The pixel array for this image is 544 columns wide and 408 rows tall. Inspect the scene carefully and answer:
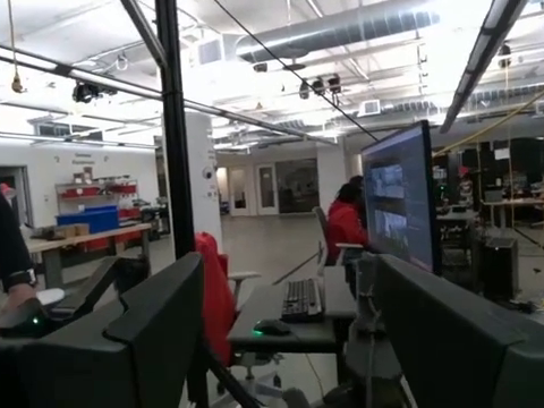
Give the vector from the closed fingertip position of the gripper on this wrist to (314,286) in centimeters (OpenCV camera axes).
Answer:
(17.3, 33.0, 145.8)

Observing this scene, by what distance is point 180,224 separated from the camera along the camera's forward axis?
741 millimetres

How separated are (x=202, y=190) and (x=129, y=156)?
158.5cm

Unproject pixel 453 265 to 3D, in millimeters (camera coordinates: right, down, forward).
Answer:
(2051, 699, 4225)

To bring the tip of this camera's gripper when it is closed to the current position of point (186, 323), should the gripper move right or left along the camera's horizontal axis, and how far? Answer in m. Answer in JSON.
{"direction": "left", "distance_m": 0.026}

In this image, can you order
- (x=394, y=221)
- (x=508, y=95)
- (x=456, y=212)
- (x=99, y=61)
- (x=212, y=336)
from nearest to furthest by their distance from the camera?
(x=394, y=221) → (x=212, y=336) → (x=456, y=212) → (x=99, y=61) → (x=508, y=95)

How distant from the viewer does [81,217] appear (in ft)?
11.563

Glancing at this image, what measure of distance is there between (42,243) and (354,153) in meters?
4.144

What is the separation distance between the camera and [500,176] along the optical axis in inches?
204.01

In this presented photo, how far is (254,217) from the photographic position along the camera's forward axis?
18.434ft

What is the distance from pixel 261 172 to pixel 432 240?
15.038ft

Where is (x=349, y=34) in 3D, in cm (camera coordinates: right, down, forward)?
(69.9, -153.1, 334.9)

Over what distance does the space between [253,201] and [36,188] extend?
10.192 ft

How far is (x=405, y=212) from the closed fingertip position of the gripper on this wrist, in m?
1.073

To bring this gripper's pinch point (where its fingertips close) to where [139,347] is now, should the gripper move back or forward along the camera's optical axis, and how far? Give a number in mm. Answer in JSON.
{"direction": "back", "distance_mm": 49}

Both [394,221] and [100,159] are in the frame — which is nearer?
[394,221]

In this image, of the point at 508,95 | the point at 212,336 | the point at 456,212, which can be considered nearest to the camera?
the point at 212,336

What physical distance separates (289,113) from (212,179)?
5.030 feet

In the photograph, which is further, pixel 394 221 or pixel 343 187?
pixel 343 187

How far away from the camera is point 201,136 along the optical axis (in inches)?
188.09

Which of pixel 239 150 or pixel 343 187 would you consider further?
pixel 239 150

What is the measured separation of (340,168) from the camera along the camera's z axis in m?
5.511

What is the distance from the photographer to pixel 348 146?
18.038ft

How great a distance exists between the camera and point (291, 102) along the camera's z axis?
532.7 cm

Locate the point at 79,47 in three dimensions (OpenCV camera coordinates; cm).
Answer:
(-194.2, -158.6, 360.7)

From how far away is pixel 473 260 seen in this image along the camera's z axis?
3.920 meters

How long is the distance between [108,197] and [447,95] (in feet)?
16.858
